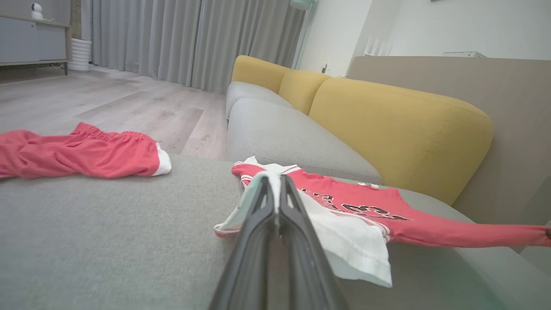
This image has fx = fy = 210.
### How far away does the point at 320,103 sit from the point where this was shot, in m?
~1.570m

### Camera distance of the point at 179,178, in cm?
~35.3cm

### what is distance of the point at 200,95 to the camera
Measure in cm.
~297.4cm

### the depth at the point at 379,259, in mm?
~140mm

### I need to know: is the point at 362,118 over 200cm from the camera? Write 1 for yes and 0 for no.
0

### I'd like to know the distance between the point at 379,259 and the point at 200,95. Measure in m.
~3.228m

